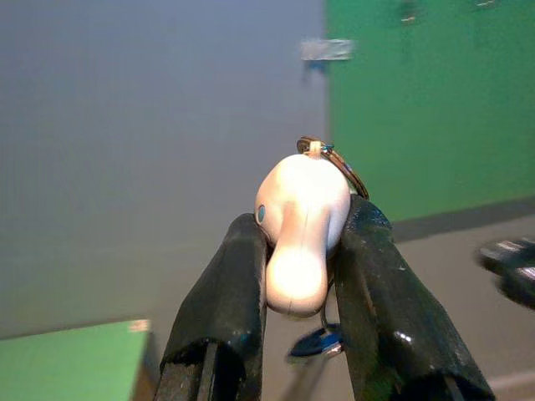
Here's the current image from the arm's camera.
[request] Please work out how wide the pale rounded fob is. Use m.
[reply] 0.020 meters
